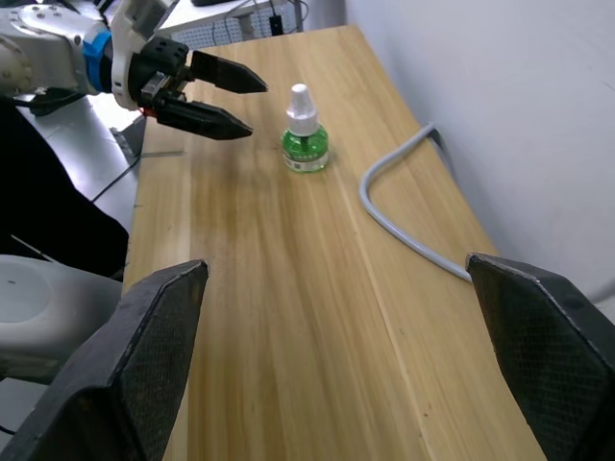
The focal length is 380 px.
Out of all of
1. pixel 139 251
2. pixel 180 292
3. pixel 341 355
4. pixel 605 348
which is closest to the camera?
pixel 605 348

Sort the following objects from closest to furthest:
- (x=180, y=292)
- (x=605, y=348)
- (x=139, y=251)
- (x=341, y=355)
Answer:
1. (x=605, y=348)
2. (x=180, y=292)
3. (x=341, y=355)
4. (x=139, y=251)

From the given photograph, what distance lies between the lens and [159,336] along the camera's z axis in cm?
7.1

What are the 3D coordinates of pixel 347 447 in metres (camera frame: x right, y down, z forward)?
(0.021, 0.119, 0.201)

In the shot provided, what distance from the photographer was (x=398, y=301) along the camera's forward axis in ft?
0.838

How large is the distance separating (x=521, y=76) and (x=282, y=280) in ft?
0.759

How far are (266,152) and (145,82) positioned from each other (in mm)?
120

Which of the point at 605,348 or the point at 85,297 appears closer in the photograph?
the point at 605,348

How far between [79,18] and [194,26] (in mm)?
435

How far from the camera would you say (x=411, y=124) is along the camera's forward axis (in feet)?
1.268

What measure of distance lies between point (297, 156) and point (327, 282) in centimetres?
12.7

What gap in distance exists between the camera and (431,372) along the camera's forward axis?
0.225 meters

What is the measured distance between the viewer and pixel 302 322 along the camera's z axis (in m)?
0.247

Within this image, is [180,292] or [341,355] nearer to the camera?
[180,292]

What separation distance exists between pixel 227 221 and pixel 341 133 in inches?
5.98

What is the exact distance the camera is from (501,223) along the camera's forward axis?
0.322 meters

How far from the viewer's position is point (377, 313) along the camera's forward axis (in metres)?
0.250

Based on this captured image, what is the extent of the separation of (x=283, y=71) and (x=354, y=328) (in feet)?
1.140

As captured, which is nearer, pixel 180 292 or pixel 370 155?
pixel 180 292

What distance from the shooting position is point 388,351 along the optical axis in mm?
233

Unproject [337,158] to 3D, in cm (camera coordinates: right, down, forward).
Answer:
(2.8, -6.6, 35.2)

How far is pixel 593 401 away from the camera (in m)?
0.060

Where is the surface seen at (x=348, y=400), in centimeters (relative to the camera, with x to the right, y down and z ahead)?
(2.3, 10.0, 21.6)
